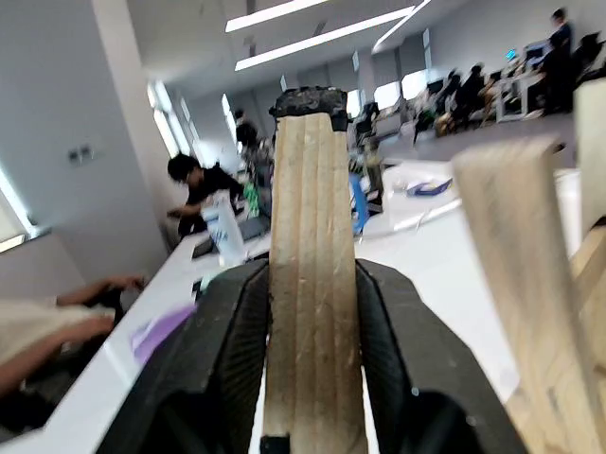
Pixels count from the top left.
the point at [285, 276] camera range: 3.5 inches
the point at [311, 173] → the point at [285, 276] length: 1.5 inches
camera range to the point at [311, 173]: 4.0 inches
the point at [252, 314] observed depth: 2.9 inches
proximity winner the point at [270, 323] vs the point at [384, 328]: the point at [384, 328]
